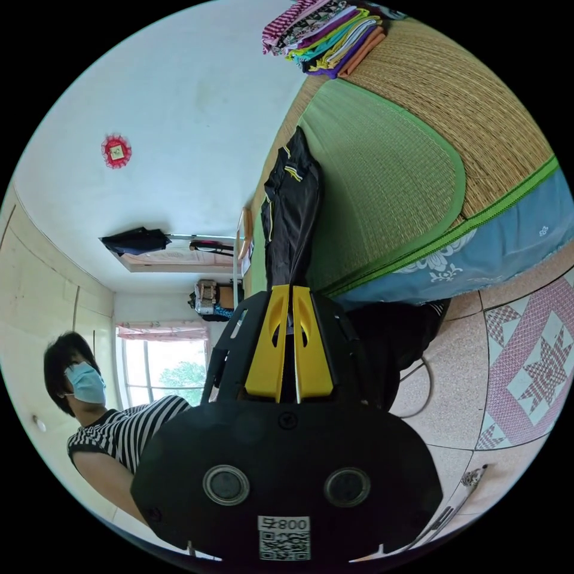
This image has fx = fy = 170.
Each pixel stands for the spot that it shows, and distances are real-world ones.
<question>Estimate the distance that separates the spot at pixel (x=426, y=388) and the spot at pixel (x=172, y=378). Use a full sentence.</question>
<answer>Taking depth into account, the spot at pixel (x=426, y=388) and the spot at pixel (x=172, y=378) are 4922 mm apart.</answer>
<question>In the actual world, the spot at pixel (x=361, y=173) is how far from the spot at pixel (x=250, y=256)? Use a full sentence.</question>
<answer>The real-world distance between the spot at pixel (x=361, y=173) and the spot at pixel (x=250, y=256) is approximately 1262 mm.</answer>
<question>What's the distance to the spot at pixel (x=250, y=256) from the camera position? Use a full sentence.</question>
<answer>The image puts the spot at pixel (x=250, y=256) at a depth of 1467 mm.</answer>
<question>Is the spot at pixel (x=370, y=232) at less than 520 mm from the camera?</question>
<answer>yep</answer>
<question>Range to the spot at pixel (x=426, y=388)? Use a full sentence.</question>
<answer>The camera sees the spot at pixel (x=426, y=388) at a depth of 628 mm.</answer>
<question>distance from the spot at pixel (x=367, y=263) to the spot at pixel (x=370, y=232)? Use a full sentence.</question>
<answer>The actual distance between the spot at pixel (x=367, y=263) and the spot at pixel (x=370, y=232) is close to 65 mm.</answer>
<question>Could you estimate how far the spot at pixel (x=172, y=378) is from the camera? Use a full sentence.</question>
<answer>The scene depth at the spot at pixel (x=172, y=378) is 3339 mm.</answer>
<question>Which one is closer to the lens, the spot at pixel (x=361, y=173) or the spot at pixel (x=172, y=299), in this image? Use a full sentence.</question>
<answer>Between the spot at pixel (x=361, y=173) and the spot at pixel (x=172, y=299), the lens is nearest to the spot at pixel (x=361, y=173).</answer>
